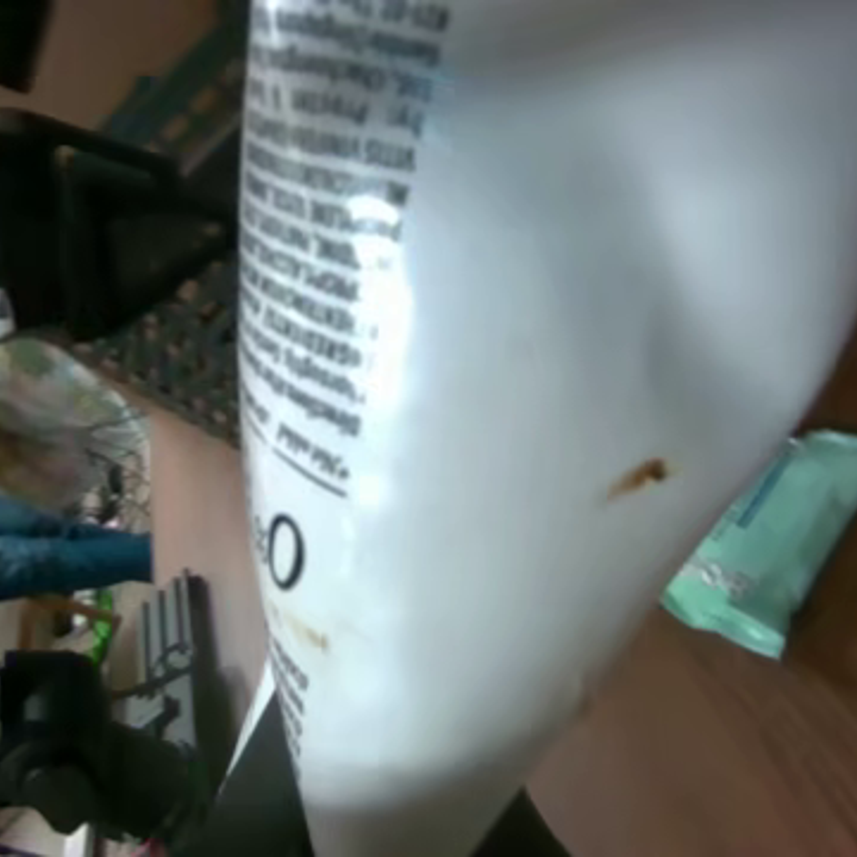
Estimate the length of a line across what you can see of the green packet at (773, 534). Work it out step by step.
True size ≈ 12.1 cm
Opposite edges: (716, 633), (834, 431)
Size in pixels = sqrt((834 - 716)^2 + (633 - 431)^2) = 234 px
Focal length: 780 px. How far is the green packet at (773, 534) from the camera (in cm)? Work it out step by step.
Depth = focal length * true size / size in pixels = 780 * 12.1 / 234 = 40.3 cm
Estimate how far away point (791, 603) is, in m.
0.37
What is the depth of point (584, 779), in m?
0.40
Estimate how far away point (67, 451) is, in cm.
257.3
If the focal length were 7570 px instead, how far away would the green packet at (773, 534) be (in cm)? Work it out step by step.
Depth = focal length * true size / size in pixels = 7570 * 12.1 / 234 = 391.4 cm
